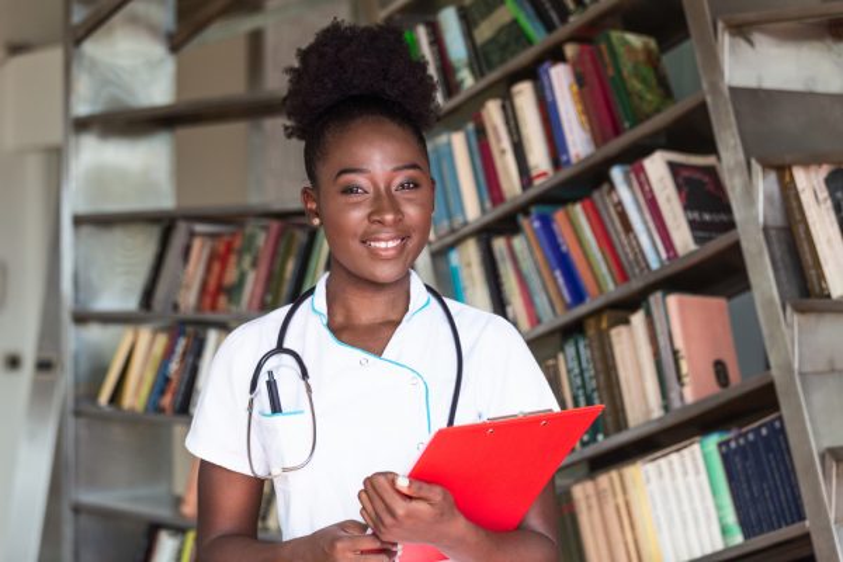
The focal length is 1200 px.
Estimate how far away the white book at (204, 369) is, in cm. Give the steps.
Endpoints: (224, 330), (189, 412)
True size ≈ 25.3 cm
Apparent size = sqrt((224 - 189)^2 + (412 - 330)^2) = 89 px
Distance = focal length * true size / apparent size = 1200 * 25.3 / 89 = 341.1 cm
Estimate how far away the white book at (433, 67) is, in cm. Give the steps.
Endpoints: (418, 23), (446, 99)
True size ≈ 19.7 cm
Apparent size = sqrt((446 - 418)^2 + (99 - 23)^2) = 81 px
Distance = focal length * true size / apparent size = 1200 * 19.7 / 81 = 291.9 cm
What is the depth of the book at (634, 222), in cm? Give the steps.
Endpoints: (616, 165), (653, 269)
True size ≈ 22.4 cm
Apparent size = sqrt((653 - 616)^2 + (269 - 165)^2) = 110 px
Distance = focal length * true size / apparent size = 1200 * 22.4 / 110 = 244.4 cm
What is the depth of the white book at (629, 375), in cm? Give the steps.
Endpoints: (618, 325), (639, 423)
True size ≈ 20.4 cm
Apparent size = sqrt((639 - 618)^2 + (423 - 325)^2) = 100 px
Distance = focal length * true size / apparent size = 1200 * 20.4 / 100 = 244.8 cm
